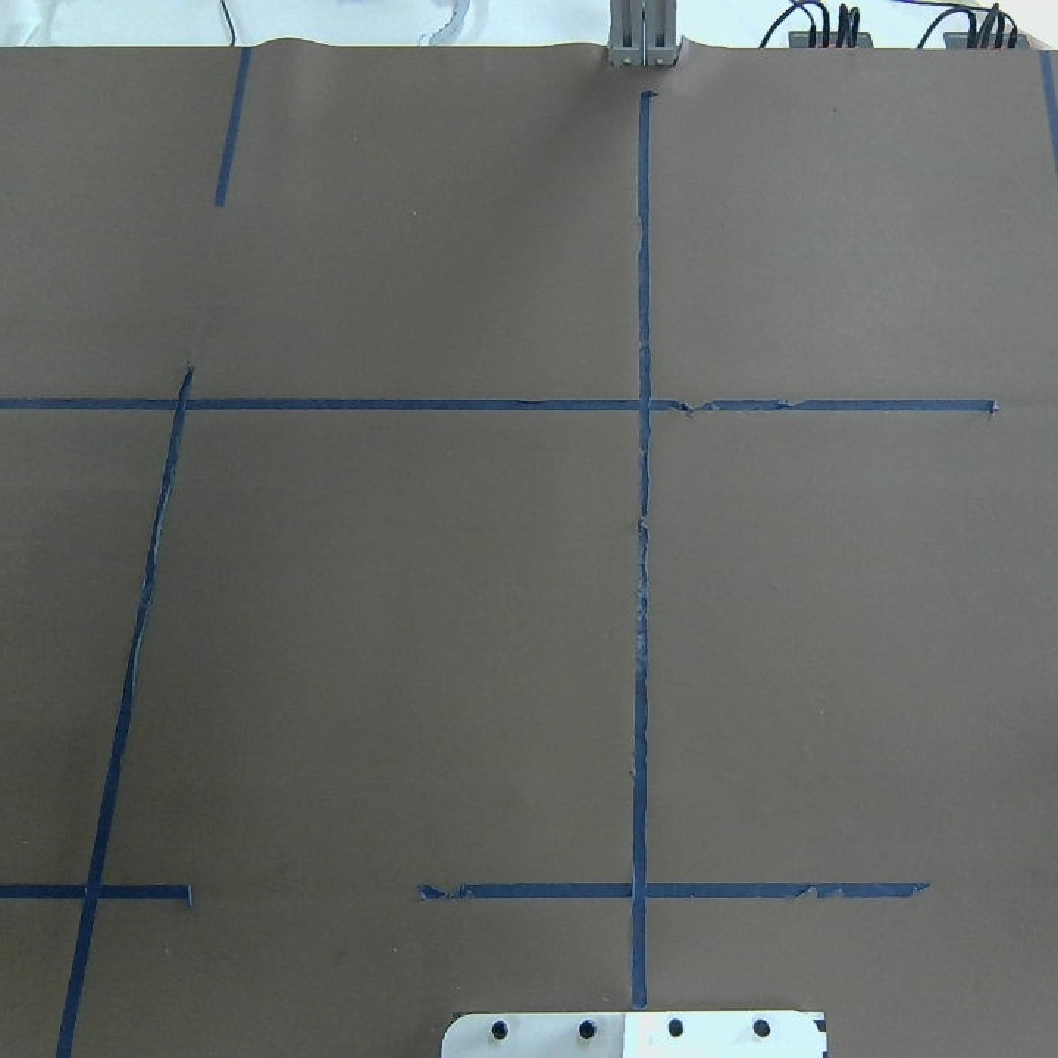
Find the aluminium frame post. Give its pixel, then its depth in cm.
(641, 33), 99.0 cm
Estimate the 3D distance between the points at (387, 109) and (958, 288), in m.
0.583
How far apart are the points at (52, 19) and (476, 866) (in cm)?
109.3
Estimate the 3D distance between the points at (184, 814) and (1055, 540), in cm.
72.2
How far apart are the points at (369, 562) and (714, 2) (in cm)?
79.6
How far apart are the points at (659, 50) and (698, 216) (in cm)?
18.1
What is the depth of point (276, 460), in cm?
87.4
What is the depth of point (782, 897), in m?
0.756
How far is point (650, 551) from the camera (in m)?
0.853
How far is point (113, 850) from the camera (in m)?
0.763
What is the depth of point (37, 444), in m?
0.885
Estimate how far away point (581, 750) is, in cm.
79.2
